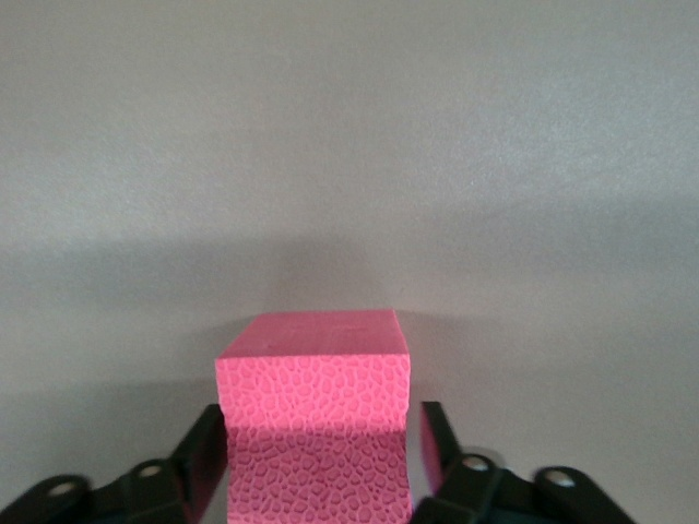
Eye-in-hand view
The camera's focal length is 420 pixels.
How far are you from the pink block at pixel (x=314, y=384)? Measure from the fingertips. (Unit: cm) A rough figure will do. roughly 4 centimeters
